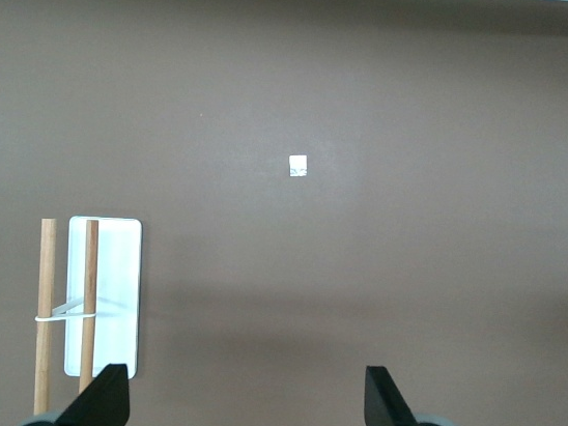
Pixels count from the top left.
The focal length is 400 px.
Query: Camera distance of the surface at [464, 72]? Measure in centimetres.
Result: 60.7 cm
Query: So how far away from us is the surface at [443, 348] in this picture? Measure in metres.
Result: 0.607 m
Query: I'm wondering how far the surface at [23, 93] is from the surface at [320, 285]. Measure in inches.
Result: 20.9 in
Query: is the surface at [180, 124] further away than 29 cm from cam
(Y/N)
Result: Y
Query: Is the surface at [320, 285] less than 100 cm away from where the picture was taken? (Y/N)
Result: Y
